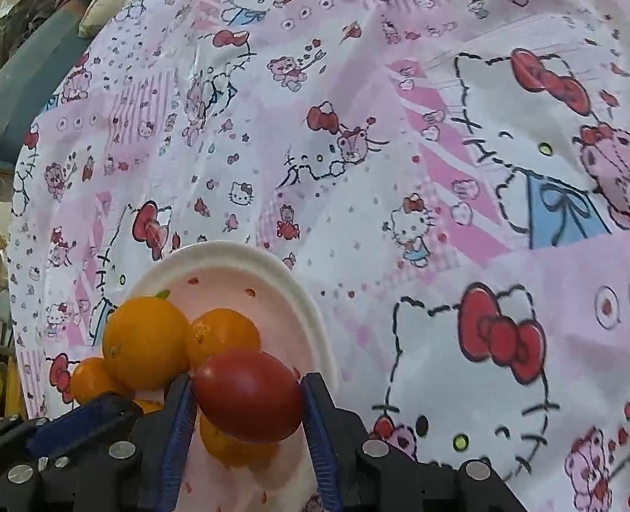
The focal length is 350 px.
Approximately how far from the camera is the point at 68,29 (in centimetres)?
45.7

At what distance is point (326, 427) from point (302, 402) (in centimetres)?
2.2

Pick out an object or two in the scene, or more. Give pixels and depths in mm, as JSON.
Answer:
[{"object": "red tomato", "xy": [247, 395], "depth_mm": 99}]

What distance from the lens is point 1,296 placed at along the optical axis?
1331 millimetres

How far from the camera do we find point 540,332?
0.407ft

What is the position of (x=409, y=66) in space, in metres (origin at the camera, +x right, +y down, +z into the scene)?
(0.071, -0.133, 0.214)

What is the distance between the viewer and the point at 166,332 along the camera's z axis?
0.632ft

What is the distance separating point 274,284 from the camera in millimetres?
189

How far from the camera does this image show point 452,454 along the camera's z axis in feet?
0.407

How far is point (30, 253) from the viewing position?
33.4cm

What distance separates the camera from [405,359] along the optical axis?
0.491 feet

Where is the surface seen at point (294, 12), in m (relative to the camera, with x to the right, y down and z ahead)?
(-0.007, -0.244, 0.288)

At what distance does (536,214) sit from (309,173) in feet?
0.450

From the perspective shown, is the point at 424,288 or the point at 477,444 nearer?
the point at 477,444

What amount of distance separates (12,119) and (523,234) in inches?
22.38

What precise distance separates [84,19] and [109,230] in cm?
56.5

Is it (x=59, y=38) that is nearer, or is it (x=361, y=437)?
(x=361, y=437)

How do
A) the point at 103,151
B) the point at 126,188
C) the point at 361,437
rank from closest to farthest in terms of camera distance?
the point at 361,437 < the point at 126,188 < the point at 103,151
